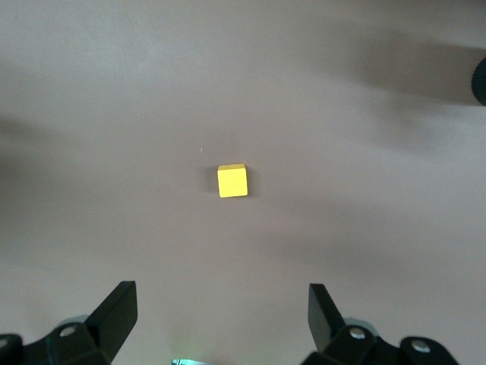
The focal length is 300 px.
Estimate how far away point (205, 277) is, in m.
0.614
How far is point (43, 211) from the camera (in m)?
0.578
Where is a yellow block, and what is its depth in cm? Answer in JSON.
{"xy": [231, 175], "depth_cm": 51.6}
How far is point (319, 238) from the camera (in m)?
0.595
